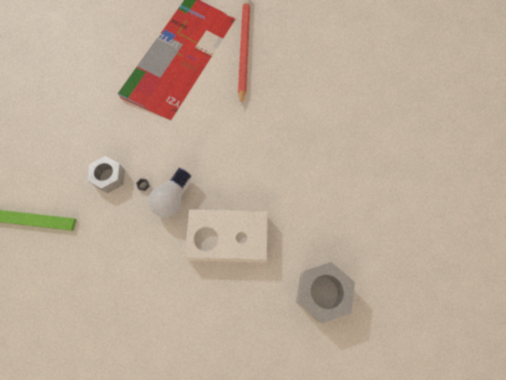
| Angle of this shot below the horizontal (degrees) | 71 |
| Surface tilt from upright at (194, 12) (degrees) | 82 |
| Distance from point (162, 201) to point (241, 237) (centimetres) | 6.9 |
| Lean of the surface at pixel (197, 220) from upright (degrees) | 90 |
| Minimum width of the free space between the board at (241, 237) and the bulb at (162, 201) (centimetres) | 0.9 |
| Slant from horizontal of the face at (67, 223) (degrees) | 1 |
